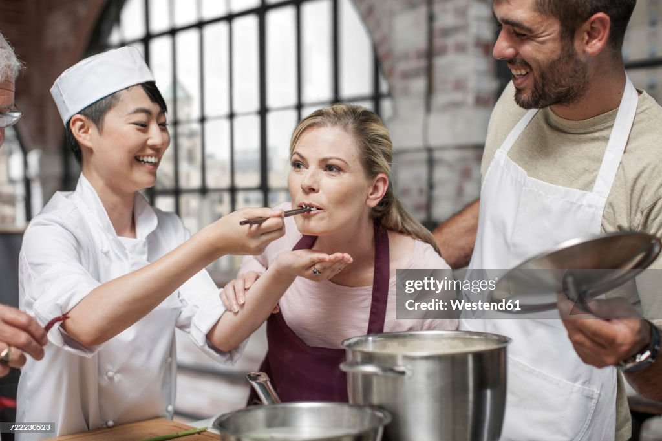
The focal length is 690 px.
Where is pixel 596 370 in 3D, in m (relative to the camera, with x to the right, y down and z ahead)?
(0.57, 0.32, 1.46)

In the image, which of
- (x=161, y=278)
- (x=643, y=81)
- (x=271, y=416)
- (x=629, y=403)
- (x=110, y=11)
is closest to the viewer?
(x=271, y=416)

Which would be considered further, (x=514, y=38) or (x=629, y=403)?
(x=629, y=403)

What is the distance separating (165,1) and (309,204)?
515 cm

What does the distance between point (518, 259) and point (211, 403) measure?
3256 millimetres

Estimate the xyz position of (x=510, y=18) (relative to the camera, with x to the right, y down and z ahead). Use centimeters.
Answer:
(37, -41, 141)

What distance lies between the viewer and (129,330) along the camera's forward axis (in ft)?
5.36

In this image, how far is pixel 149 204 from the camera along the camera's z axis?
5.95ft

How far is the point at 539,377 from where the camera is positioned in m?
1.51

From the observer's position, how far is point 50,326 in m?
1.30

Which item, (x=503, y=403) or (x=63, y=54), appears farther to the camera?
(x=63, y=54)

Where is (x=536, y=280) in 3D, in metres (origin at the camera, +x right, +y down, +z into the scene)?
(0.29, 0.09, 0.98)

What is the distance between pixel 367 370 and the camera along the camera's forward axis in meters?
0.96

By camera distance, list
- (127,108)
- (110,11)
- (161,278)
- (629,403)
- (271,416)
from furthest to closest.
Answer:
(110,11) → (629,403) → (127,108) → (161,278) → (271,416)

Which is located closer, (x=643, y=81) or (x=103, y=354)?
(x=103, y=354)

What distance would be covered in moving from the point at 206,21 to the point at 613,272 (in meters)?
5.21

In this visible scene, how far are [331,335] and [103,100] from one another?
0.76 meters

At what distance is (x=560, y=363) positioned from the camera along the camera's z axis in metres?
1.48

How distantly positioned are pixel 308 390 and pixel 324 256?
42 cm

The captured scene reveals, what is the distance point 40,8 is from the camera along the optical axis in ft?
22.5

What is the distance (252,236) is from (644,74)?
2.53 m

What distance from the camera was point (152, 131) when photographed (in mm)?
1593

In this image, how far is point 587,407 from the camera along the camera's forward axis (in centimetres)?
146
